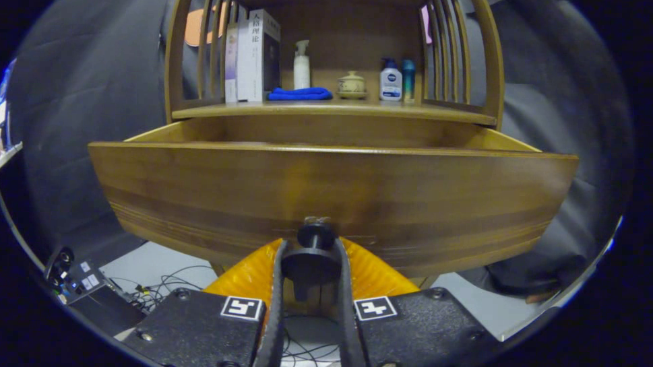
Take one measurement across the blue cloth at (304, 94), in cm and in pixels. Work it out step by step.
Physical size ~ 14.3 cm
Edges: (269, 94), (331, 94)
Size in the image = 331 - 269 = 62 px
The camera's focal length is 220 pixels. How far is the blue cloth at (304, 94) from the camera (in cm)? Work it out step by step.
Depth = focal length * physical size / size in the image = 220 * 14.3 / 62 = 50.7 cm
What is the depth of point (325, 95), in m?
0.473
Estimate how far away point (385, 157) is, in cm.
12.1
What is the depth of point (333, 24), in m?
0.533
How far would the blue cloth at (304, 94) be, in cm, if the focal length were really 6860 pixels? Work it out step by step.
Depth = focal length * physical size / size in the image = 6860 * 14.3 / 62 = 1582.2 cm
